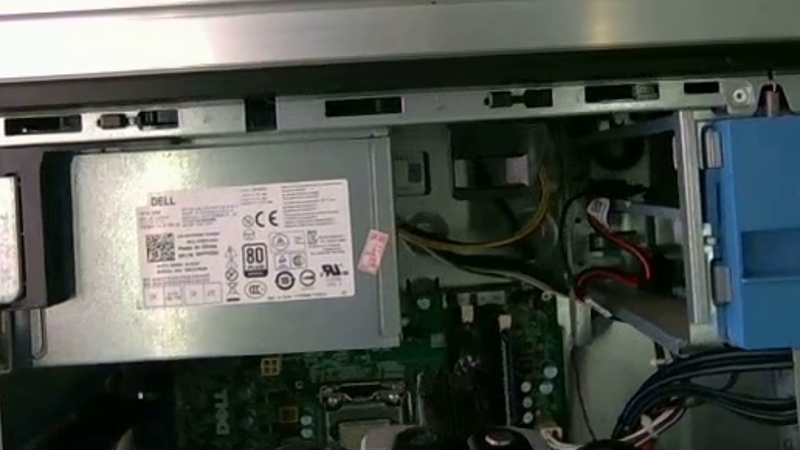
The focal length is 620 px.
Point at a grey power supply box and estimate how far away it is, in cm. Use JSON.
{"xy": [219, 250], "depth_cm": 22.2}
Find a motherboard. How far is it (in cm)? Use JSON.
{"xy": [484, 343], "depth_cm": 35.8}
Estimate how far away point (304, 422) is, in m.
0.352
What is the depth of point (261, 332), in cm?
22.2
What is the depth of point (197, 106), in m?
0.213
